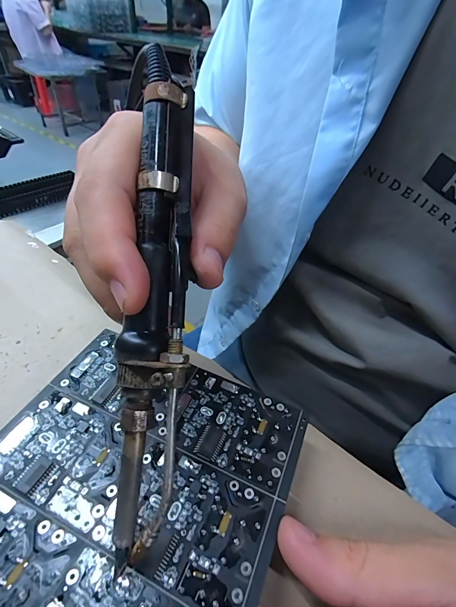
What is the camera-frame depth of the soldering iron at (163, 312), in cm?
12.4
